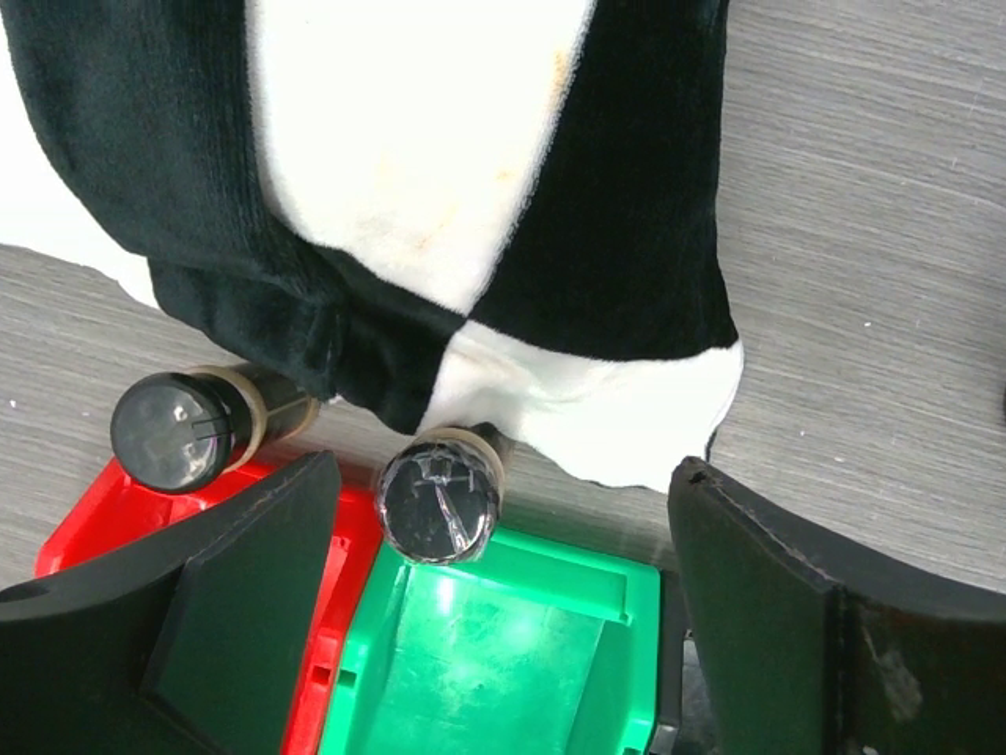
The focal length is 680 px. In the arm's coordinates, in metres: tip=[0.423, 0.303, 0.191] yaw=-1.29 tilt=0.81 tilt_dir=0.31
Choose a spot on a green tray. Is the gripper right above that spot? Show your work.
Green tray: pixel (497, 661)
Where the gripper would land: (512, 415)
Error right in the picture ≈ -0.010 m
Error up in the picture ≈ -0.129 m
Picture right, in the arm's axes = (cos(yaw), sin(yaw)) = (cos(-1.29), sin(-1.29)) = (0.277, -0.961)
Picture up, in the arm's axes = (-sin(yaw), cos(yaw)) = (0.961, 0.277)
Move = error right × picture right + error up × picture up = -0.010 × (0.277, -0.961) + (-0.129) × (0.961, 0.277) = (-0.127, -0.026) m
Target = tip + move = (0.423, 0.303) + (-0.127, -0.026) = (0.296, 0.277) m
Distance to move = √((-0.127)² + (-0.026)²) = 0.130 m
Lined up (within 0.02 m)? 0.130 ≥ 0.02, so no
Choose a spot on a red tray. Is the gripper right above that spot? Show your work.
Red tray: pixel (123, 510)
Where the gripper would land: (512, 415)
Error right in the picture ≈ -0.166 m
Error up in the picture ≈ -0.043 m
Picture right, in the arm's axes = (cos(yaw), sin(yaw)) = (cos(-1.29), sin(-1.29)) = (0.277, -0.961)
Picture up, in the arm's axes = (-sin(yaw), cos(yaw)) = (0.961, 0.277)
Move = error right × picture right + error up × picture up = -0.166 × (0.277, -0.961) + (-0.043) × (0.961, 0.277) = (-0.087, 0.148) m
Target = tip + move = (0.423, 0.303) + (-0.087, 0.148) = (0.336, 0.451) m
Distance to move = √((-0.087)² + 0.148²) = 0.172 m
Lined up (within 0.02 m)? 0.172 ≥ 0.02, so no
